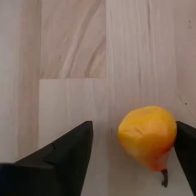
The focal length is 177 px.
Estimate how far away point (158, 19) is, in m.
0.118
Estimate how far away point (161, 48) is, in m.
0.116
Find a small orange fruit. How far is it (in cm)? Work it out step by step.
Location: (148, 136)
Edges: (137, 160), (175, 120)
Size in pixels = sqrt((175 - 137)^2 + (160 - 120)^2) = 55 px
Actual size: about 2.8 cm
Distance from the camera = focal length * actual size / size in pixels = 177 * 2.8 / 55 = 9.0 cm
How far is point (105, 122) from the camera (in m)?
0.113
